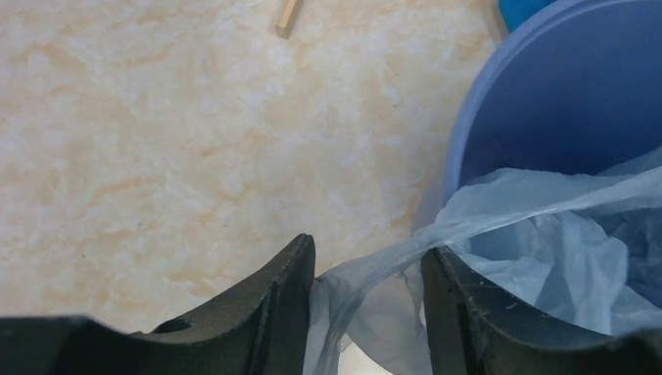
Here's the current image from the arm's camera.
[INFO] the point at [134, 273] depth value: 0.447 m
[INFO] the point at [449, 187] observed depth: 0.177 m
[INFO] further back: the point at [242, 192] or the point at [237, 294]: The point at [242, 192]
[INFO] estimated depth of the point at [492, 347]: 0.064 m
